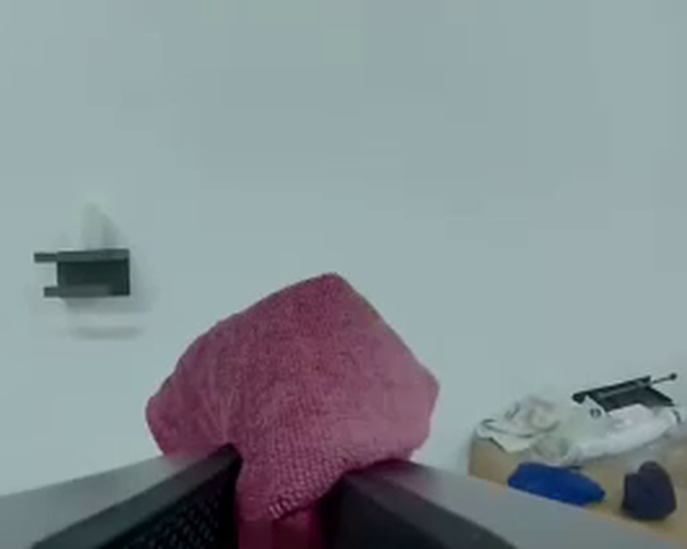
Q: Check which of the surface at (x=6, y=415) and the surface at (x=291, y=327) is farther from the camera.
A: surface at (x=6, y=415)
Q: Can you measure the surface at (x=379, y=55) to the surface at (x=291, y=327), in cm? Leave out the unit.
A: 81.9
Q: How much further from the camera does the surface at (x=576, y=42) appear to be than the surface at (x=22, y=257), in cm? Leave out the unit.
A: 16.7
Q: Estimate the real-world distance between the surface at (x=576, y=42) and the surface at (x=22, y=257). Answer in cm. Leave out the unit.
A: 139.5
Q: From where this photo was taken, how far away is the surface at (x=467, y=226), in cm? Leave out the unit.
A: 81.2
